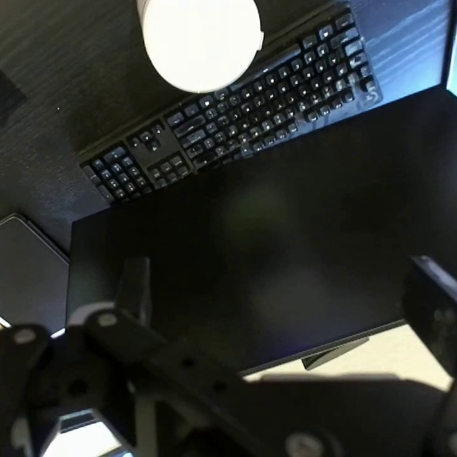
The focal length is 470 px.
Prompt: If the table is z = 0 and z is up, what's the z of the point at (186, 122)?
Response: Roughly 36 mm

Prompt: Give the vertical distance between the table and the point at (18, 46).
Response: Roughly 0 mm

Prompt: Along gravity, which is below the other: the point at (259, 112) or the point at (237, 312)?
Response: The point at (259, 112)

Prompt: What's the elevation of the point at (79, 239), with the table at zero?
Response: Roughly 125 mm

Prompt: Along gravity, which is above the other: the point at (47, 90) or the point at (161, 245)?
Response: The point at (161, 245)

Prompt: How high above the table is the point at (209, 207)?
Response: Roughly 163 mm

